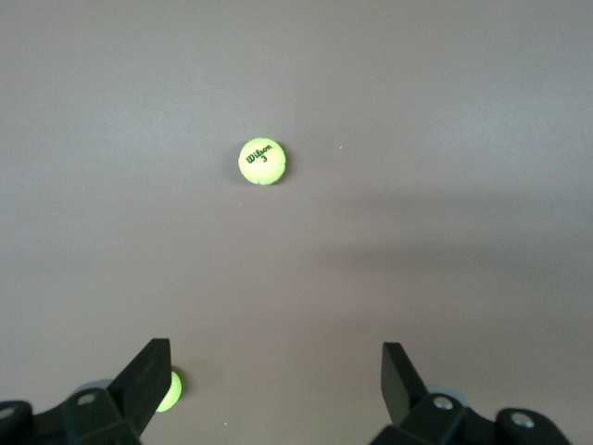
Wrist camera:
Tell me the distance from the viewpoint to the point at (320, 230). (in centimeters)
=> 58.5 centimeters.
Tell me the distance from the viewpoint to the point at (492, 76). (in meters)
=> 0.543 meters.
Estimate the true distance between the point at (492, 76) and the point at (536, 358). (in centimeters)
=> 48.2 centimeters.
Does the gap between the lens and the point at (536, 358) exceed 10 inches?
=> Yes.
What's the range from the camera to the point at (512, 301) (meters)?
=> 0.606 meters.
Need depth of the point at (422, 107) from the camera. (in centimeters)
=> 55.1 centimeters.
